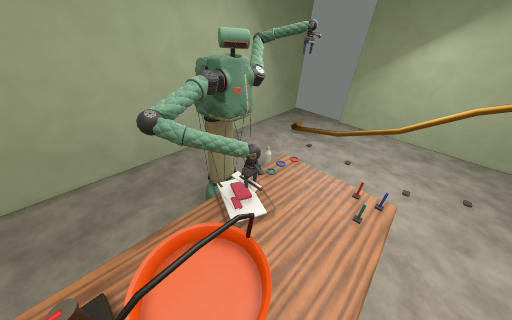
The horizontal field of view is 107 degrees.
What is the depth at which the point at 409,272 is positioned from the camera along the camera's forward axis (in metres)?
1.595

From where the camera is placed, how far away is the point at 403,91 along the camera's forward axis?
136.08 inches

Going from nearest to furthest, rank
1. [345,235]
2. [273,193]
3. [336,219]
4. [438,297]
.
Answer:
1. [345,235]
2. [336,219]
3. [273,193]
4. [438,297]

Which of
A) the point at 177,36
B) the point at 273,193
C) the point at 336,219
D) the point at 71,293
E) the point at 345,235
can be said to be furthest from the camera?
the point at 177,36

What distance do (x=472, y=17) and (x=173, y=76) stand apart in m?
4.204

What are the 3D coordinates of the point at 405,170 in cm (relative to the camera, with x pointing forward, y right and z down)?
(290.3, 228.8, 16.1)

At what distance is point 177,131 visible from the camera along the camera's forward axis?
0.852 meters

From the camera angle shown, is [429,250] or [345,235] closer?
[345,235]

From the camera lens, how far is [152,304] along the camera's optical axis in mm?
514

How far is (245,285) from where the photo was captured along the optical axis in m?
0.567

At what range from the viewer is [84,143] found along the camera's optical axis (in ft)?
6.673

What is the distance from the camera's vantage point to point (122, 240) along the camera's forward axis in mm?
1677

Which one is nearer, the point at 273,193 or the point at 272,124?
the point at 273,193

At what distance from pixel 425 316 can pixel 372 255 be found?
3.233 feet

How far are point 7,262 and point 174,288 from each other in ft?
6.459

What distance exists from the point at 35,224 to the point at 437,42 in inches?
219.71

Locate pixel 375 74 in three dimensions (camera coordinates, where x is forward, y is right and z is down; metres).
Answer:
(3.639, 2.293, -1.640)

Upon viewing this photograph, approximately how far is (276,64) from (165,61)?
89.48 inches

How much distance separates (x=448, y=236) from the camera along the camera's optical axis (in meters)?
1.927

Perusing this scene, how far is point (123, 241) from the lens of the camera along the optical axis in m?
1.670

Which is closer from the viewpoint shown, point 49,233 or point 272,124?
point 49,233

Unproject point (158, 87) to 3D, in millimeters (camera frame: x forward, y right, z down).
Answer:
(2356, -1211, -900)

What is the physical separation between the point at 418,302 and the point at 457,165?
113.61 inches
